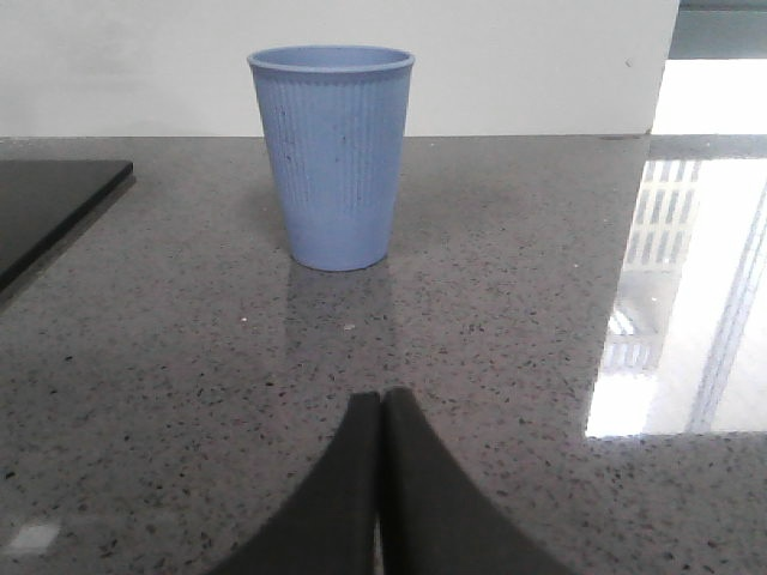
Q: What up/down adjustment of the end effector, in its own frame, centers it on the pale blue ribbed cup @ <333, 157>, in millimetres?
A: Up: 24 millimetres.
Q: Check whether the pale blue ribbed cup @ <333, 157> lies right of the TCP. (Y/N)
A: N.
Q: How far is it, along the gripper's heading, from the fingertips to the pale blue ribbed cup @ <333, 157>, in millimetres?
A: About 185 millimetres.
